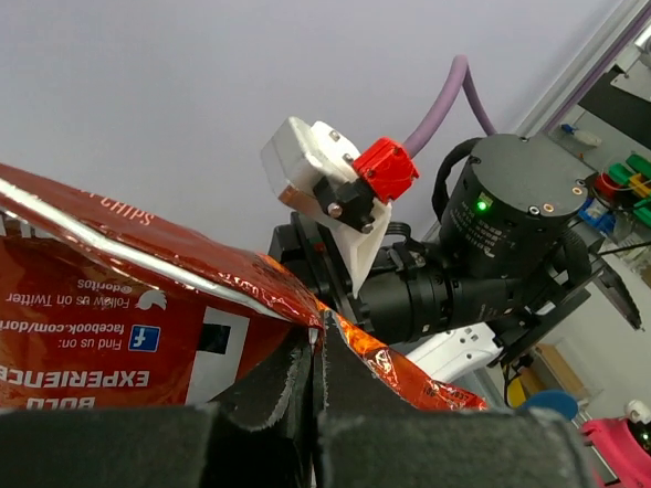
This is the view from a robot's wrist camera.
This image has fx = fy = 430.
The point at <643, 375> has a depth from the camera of 70 inches.
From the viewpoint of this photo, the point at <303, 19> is 17 inches away.
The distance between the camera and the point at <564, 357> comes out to 82 inches.
